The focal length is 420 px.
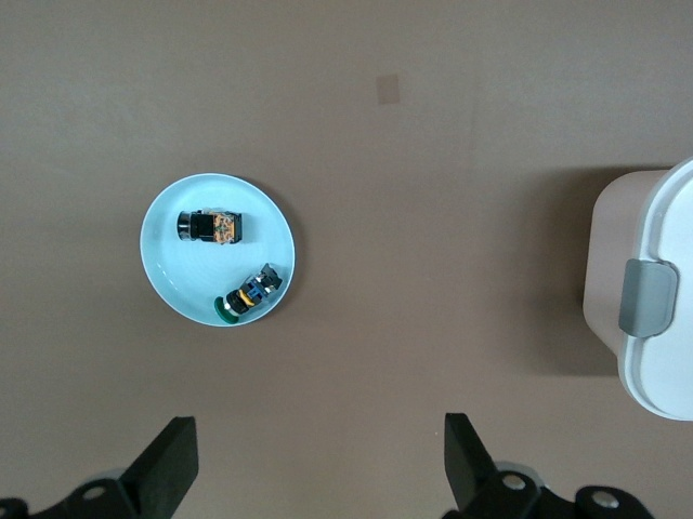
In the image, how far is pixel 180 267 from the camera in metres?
0.515

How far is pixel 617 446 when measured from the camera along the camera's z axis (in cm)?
54.6

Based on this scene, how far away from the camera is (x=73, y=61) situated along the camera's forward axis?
0.466 metres

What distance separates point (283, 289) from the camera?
19.84 inches

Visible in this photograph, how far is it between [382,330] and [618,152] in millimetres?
334

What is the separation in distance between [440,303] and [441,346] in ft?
0.188

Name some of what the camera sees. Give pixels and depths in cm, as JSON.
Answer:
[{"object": "orange switch", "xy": [211, 226], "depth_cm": 47.2}, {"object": "box", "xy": [661, 303], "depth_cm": 34.0}, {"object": "blue dish", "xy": [173, 282], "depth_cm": 51.8}]

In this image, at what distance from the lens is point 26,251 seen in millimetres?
525

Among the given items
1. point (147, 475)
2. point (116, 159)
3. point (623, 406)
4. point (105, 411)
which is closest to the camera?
point (147, 475)

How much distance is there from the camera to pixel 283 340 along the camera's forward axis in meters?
0.535

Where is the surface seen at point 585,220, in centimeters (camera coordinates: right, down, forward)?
(26.9, -5.1, 47.7)

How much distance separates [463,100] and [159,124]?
343 mm

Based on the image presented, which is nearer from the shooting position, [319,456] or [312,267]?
[312,267]

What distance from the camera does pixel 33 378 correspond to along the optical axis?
0.570m

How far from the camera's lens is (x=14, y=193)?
0.507 m

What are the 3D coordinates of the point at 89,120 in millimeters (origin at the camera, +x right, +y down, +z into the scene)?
(-301, -166, 481)

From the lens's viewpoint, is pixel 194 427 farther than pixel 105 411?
No

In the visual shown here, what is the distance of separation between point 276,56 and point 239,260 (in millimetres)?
234
